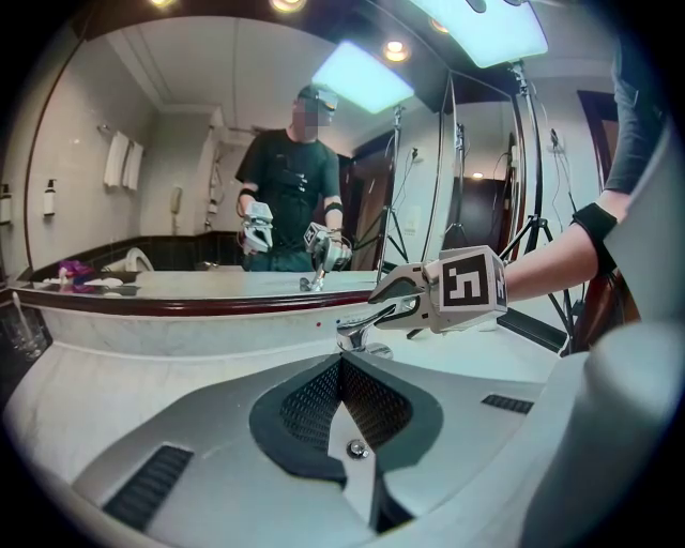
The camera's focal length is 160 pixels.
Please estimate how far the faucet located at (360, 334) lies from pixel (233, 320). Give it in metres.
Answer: Approximately 0.238 metres.
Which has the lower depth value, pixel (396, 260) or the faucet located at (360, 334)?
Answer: The faucet located at (360, 334).
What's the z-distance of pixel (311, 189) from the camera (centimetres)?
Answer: Approximately 81.7 centimetres.
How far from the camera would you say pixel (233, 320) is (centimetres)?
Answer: Approximately 26.8 centimetres.
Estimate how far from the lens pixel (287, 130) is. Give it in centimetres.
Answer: Approximately 68.0 centimetres.
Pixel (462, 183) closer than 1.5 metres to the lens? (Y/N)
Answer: Y.
